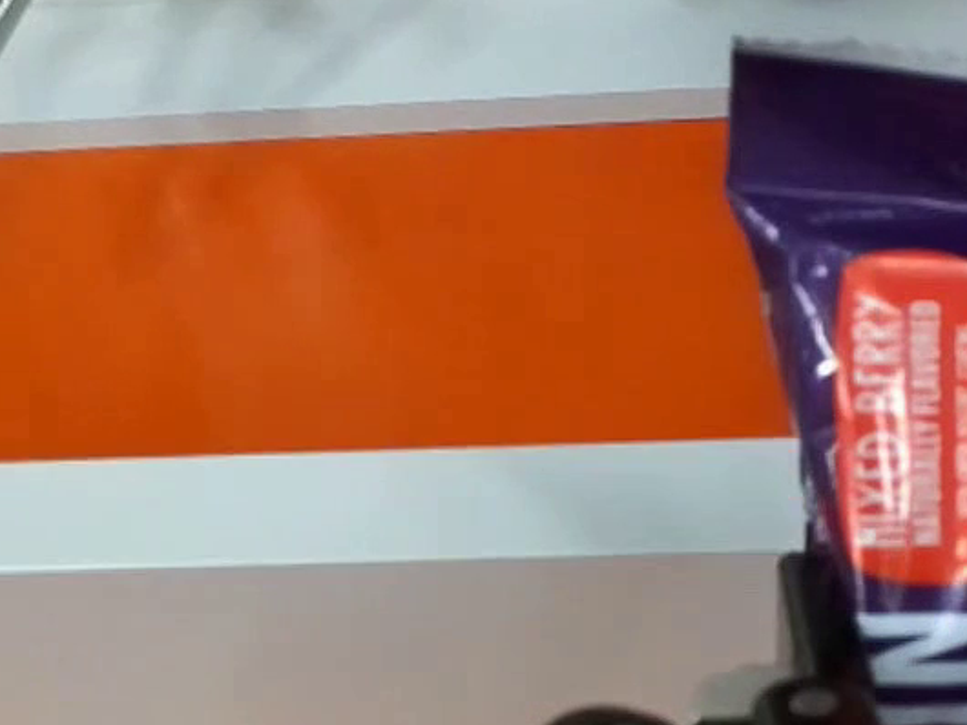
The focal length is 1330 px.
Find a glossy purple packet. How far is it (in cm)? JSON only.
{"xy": [935, 189], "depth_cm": 14.9}
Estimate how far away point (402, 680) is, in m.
0.271
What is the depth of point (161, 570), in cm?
24.2
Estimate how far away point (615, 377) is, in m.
0.556
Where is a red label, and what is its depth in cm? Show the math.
Location: (918, 340)
Opposite edges: (921, 252), (925, 584)
Size in the image = sqrt((925 - 921)^2 + (584 - 252)^2) = 332 px
Real size: about 3.7 cm
Distance from the camera = focal length * real size / size in the image = 1330 * 3.7 / 332 = 14.8 cm
